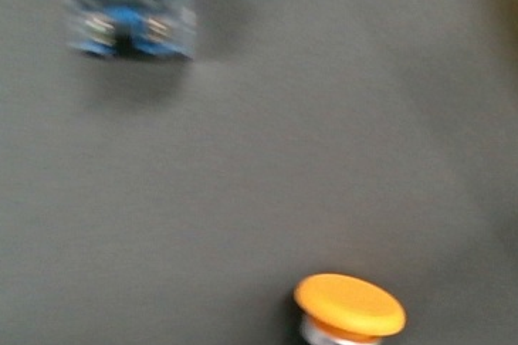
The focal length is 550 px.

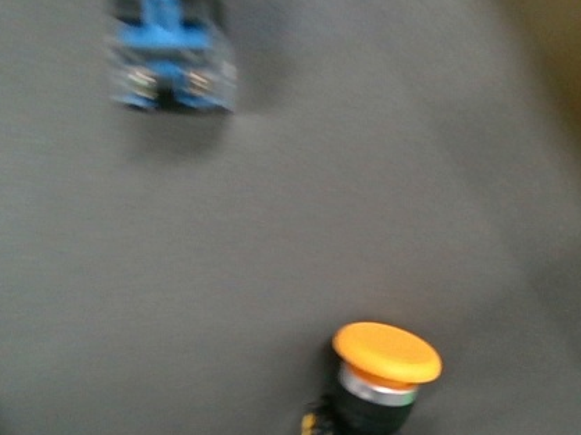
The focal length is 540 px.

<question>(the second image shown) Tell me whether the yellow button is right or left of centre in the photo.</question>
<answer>Right.</answer>
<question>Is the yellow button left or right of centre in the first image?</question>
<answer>Right.</answer>
